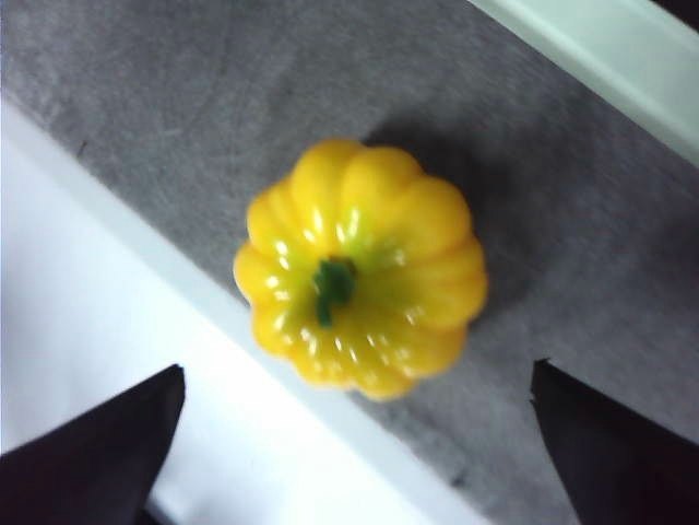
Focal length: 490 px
Of the two, pixel (x=659, y=301) and the pumpkin at pixel (x=364, y=270), the one nearest the camera is the pumpkin at pixel (x=364, y=270).
Going straight from the pumpkin at pixel (x=364, y=270) to pixel (x=482, y=453) covers 10.3 centimetres.
Seen from the camera, pixel (x=458, y=69) lies at a depth of 17.0 centimetres.
From the lens, pixel (x=482, y=453) is about 19.4 centimetres away.
